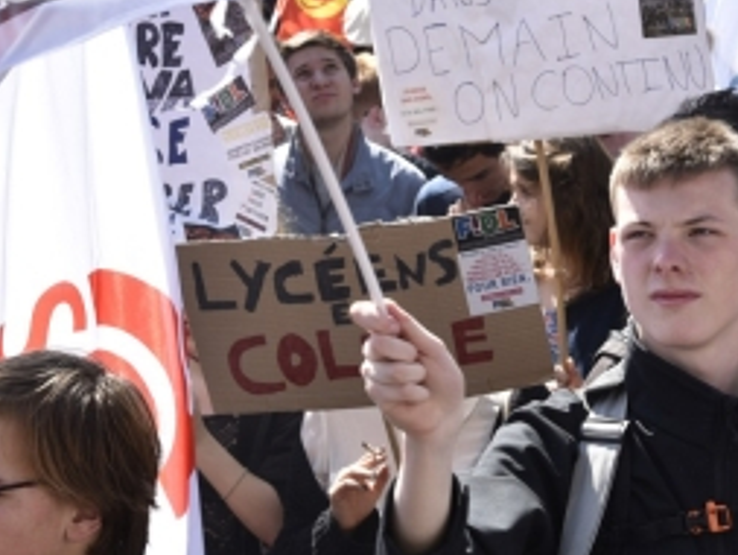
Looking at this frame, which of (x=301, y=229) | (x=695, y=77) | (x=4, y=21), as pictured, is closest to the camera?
(x=4, y=21)

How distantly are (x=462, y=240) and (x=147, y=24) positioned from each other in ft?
7.90

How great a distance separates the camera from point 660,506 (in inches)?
113

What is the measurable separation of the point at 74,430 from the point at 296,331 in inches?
37.8

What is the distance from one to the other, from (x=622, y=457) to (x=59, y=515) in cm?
81

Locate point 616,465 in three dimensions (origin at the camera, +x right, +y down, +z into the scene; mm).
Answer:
(343, 260, 2883)

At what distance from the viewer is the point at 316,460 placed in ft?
14.3

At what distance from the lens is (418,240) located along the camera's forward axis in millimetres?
3891

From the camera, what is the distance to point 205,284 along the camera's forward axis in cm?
406

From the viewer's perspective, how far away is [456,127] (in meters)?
5.64

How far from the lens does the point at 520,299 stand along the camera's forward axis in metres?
3.87

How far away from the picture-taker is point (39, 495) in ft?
9.85

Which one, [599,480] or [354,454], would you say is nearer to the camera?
[599,480]

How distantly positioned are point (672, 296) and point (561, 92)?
2.62 metres

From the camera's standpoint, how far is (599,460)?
289 centimetres

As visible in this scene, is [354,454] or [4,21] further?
[354,454]

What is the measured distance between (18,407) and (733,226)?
1.09m

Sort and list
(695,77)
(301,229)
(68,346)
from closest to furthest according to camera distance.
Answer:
(68,346) → (695,77) → (301,229)

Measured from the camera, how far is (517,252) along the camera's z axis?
3.93m

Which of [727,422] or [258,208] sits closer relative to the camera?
[727,422]

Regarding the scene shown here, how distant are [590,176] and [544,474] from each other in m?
2.27

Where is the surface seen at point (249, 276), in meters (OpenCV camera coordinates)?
(-0.23, 0.00, 4.01)

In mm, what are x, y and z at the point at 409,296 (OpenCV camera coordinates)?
(76, 35, 3885)
